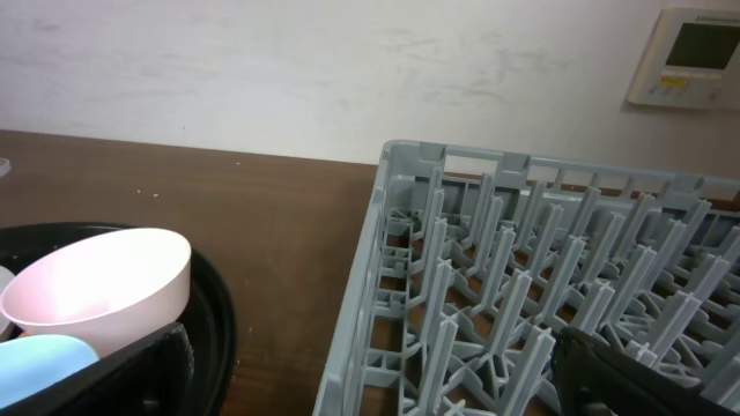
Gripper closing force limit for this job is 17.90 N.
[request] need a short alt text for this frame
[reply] A grey dish rack with upright pegs beside a black tray of pastel cups or bowls on a brown surface.
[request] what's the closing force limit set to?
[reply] 17.90 N
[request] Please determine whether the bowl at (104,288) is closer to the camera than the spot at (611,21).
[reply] Yes
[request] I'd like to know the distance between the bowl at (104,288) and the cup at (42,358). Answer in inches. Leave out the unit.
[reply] 6.4
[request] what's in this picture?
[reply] A grey plastic rack full of pegs stands on a dark brown surface next to a round black tray holding pink and blue cups or bowls, with a pale wall and a wall-mounted control panel behind.
